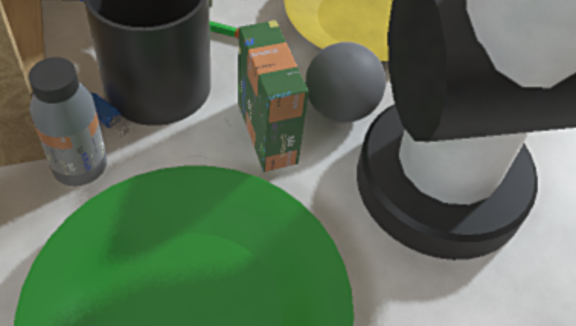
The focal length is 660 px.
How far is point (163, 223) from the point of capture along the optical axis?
0.48 metres

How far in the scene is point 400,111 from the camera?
434 mm

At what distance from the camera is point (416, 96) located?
400 millimetres

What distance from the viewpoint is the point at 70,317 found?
17.32 inches

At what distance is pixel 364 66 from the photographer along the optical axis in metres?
0.51

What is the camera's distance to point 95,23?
1.538 feet

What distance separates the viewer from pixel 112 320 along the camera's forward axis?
17.58 inches
